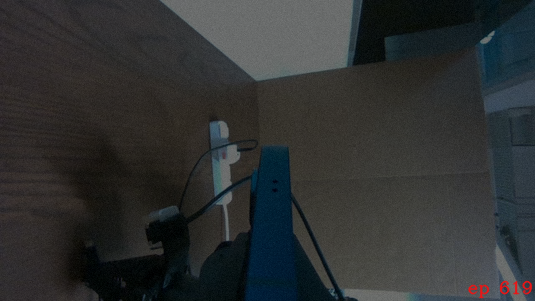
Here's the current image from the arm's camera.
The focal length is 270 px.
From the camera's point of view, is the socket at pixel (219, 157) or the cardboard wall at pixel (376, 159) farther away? The cardboard wall.
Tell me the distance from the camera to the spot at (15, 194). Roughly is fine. 26 cm.
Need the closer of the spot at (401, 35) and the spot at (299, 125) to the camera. The spot at (299, 125).
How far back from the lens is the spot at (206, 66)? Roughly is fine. 68 cm.
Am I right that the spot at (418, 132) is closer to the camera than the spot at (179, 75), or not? No.
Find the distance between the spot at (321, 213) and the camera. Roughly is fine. 100 cm.
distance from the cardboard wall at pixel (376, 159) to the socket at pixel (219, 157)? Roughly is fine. 58 cm.
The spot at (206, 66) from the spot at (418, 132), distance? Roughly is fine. 72 cm.
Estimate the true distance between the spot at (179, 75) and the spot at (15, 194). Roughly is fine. 36 cm.
